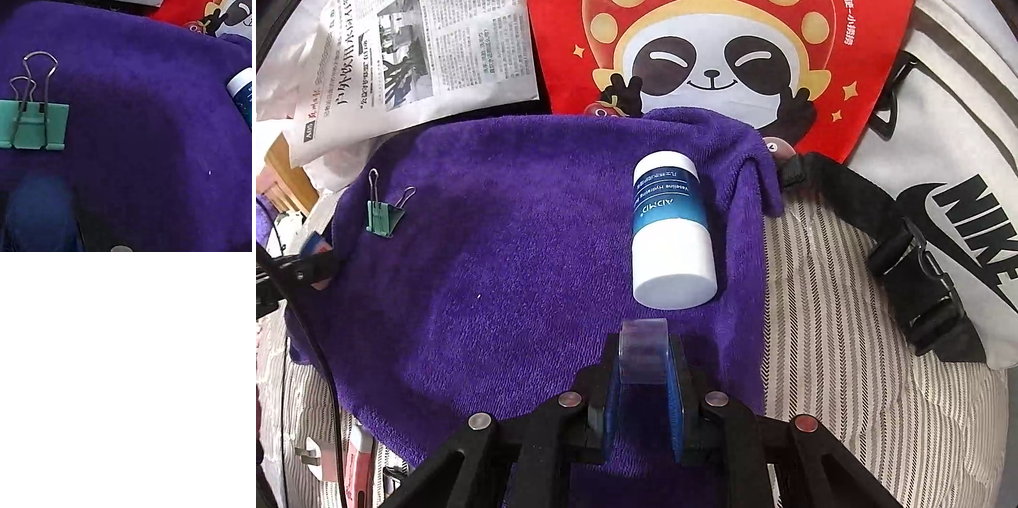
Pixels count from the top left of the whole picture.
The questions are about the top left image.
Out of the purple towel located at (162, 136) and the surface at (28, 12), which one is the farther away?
purple towel located at (162, 136)

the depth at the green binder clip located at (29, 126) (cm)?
15

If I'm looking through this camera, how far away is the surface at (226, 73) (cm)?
29

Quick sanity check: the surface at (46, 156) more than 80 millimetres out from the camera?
Yes.

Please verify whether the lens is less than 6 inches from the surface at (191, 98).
No.

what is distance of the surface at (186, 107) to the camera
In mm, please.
244

